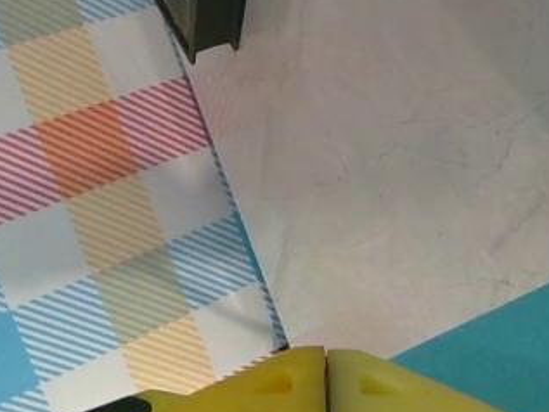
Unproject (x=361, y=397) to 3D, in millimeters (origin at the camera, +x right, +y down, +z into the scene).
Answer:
(10, 21, 78)

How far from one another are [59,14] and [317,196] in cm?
39.1

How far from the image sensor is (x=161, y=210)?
2.609ft

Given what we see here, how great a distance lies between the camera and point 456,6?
31.1 cm

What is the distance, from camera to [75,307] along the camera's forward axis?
2.508 ft

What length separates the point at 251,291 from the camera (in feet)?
2.76

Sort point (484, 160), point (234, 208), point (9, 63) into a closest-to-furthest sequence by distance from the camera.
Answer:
1. point (484, 160)
2. point (9, 63)
3. point (234, 208)

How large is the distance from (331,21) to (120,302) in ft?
1.55

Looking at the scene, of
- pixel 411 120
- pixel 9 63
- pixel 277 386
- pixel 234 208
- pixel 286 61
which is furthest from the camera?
pixel 234 208

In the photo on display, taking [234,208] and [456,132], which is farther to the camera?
[234,208]

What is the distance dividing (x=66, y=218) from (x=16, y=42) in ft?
0.65

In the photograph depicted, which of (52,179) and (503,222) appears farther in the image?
(52,179)

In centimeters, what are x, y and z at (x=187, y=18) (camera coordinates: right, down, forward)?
(-6.9, -14.9, 53.3)

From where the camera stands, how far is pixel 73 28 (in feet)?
2.46

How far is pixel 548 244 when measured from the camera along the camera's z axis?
0.32m

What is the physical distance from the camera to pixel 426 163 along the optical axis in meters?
0.39

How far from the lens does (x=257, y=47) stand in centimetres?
53.8

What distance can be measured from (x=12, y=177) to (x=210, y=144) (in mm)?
219

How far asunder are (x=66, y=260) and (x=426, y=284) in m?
0.45

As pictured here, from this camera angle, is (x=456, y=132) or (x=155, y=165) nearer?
(x=456, y=132)

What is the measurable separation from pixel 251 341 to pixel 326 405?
78.0 centimetres

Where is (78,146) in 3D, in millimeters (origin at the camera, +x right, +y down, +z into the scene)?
(-214, -67, 757)

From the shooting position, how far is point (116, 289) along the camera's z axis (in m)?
0.78
